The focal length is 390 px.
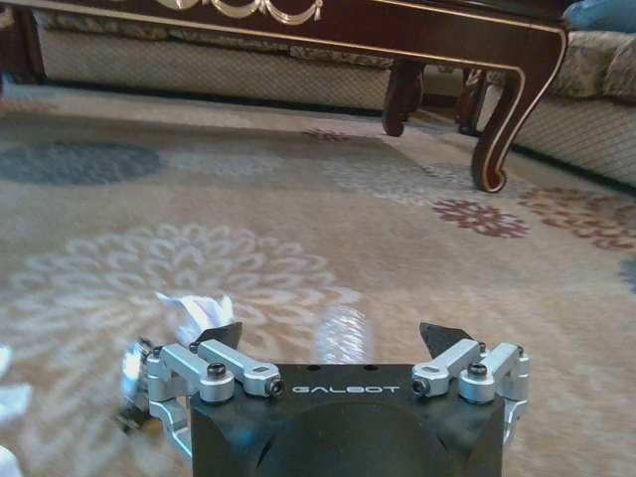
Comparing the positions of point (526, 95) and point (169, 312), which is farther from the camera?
point (526, 95)

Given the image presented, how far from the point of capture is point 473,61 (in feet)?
2.95

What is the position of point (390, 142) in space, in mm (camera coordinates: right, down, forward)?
(306, -387, 1526)

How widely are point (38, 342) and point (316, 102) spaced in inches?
72.91

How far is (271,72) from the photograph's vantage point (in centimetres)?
190.5

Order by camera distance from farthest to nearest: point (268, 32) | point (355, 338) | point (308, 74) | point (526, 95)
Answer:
point (308, 74), point (526, 95), point (268, 32), point (355, 338)

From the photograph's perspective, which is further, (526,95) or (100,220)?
(526,95)

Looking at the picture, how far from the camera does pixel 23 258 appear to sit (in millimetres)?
521

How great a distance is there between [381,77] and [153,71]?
112.1 cm

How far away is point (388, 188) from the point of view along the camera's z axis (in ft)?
3.26

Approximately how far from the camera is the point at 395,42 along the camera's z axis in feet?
2.77

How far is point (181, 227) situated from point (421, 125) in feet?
5.59

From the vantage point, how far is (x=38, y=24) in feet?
5.43

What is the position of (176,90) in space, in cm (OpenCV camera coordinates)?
(-66.1, -73.3, 188.6)

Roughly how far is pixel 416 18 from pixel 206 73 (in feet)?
4.28

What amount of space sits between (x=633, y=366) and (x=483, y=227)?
1.329 ft

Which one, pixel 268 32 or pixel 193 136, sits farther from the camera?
pixel 193 136

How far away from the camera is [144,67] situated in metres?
1.80

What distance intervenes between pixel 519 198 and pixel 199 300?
0.96 metres

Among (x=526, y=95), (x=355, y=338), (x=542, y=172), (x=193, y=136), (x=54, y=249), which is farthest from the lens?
(x=542, y=172)

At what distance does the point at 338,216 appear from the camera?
787mm

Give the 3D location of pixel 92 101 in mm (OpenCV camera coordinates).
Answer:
(-901, -574, 1588)

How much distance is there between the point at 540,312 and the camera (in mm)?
551
